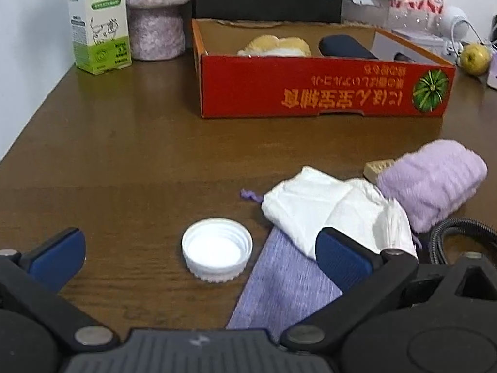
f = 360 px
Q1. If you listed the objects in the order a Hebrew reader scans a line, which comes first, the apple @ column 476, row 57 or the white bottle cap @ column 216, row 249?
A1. The apple.

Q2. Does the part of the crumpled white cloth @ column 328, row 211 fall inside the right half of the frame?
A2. Yes.

